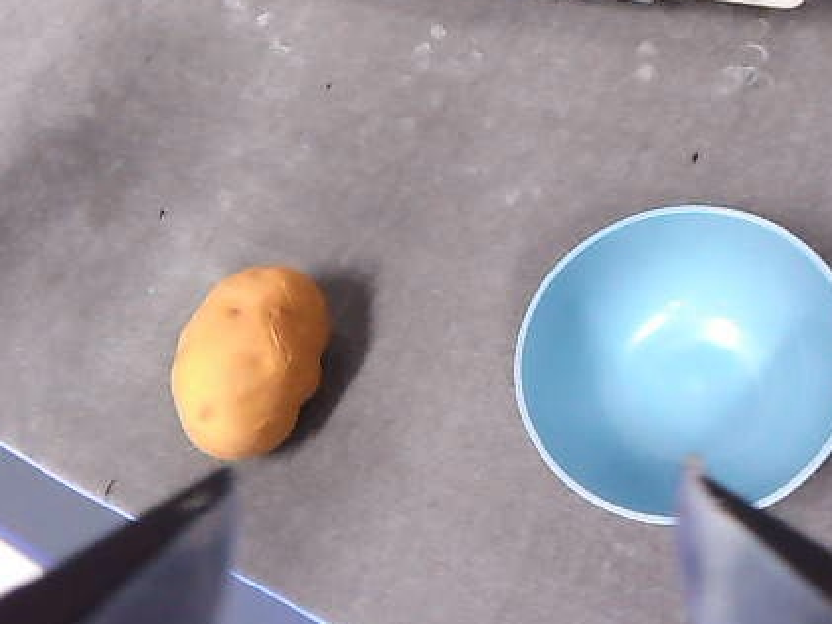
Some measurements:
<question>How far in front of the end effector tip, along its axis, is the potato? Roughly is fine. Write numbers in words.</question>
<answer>twenty-four centimetres</answer>
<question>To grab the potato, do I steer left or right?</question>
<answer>left</answer>
